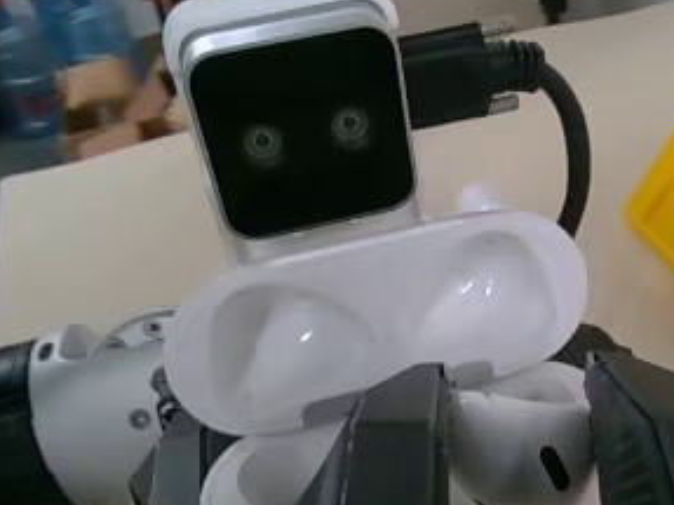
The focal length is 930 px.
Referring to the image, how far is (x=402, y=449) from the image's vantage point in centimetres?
7.3

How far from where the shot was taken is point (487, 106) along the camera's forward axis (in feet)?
0.618

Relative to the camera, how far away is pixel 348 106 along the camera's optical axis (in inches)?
6.84

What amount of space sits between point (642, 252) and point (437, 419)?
391 mm

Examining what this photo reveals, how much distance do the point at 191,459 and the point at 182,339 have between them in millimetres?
45

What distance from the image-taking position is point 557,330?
0.127m

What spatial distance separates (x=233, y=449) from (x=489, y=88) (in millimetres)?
91

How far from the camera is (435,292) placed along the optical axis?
0.451ft

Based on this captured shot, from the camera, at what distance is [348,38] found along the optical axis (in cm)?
16.9

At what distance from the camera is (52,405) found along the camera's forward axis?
25.0 cm

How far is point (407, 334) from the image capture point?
0.136 meters

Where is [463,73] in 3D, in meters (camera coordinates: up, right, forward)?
(0.034, 0.025, 0.184)

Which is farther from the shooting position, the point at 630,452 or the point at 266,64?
the point at 266,64

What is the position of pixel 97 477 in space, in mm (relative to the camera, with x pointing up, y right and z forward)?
(-60, -62, 249)

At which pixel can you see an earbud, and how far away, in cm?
(524, 463), 9.9 cm
